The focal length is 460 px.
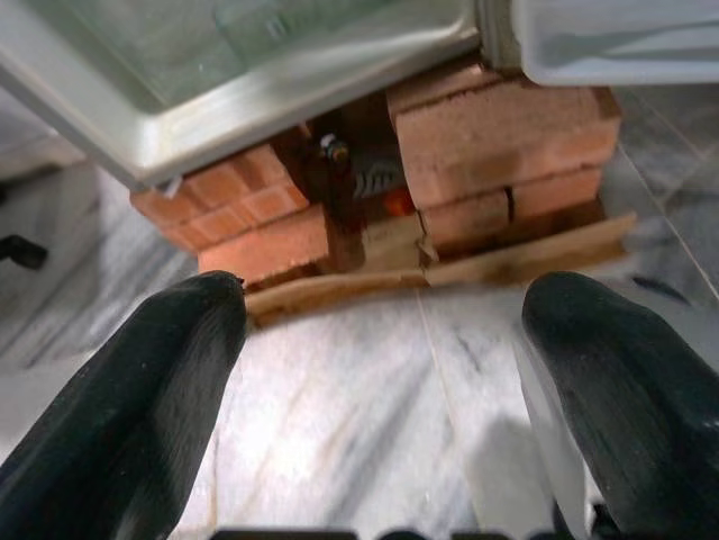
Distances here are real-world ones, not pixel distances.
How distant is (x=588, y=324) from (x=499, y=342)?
49.2 centimetres

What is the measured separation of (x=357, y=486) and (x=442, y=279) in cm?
26.2

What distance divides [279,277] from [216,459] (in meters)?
0.255

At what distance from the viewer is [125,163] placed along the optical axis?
0.509m

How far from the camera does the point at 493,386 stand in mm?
528

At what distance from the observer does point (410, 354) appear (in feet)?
1.895

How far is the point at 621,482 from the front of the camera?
7.1 centimetres

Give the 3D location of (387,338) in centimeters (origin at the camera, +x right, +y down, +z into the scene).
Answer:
(3.1, 8.8, 59.8)

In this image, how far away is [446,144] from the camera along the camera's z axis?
459mm

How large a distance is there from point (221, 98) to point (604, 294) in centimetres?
53.2

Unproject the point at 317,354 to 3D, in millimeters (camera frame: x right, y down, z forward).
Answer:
(-62, 114, 620)

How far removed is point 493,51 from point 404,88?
0.113m

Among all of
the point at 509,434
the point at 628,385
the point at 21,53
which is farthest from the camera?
the point at 509,434

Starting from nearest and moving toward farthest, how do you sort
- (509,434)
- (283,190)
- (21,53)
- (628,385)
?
1. (628,385)
2. (21,53)
3. (509,434)
4. (283,190)

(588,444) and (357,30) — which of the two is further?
(357,30)

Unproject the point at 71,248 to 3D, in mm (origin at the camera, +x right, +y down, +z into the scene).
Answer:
(-571, -45, 890)

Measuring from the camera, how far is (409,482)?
51.4 centimetres

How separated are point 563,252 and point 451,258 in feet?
0.428

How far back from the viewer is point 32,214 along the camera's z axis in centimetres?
98.1

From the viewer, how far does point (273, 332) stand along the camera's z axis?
657 millimetres

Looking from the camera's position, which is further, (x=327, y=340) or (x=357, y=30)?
(x=327, y=340)

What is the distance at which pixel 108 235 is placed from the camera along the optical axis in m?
0.870

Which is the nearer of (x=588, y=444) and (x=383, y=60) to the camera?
(x=588, y=444)
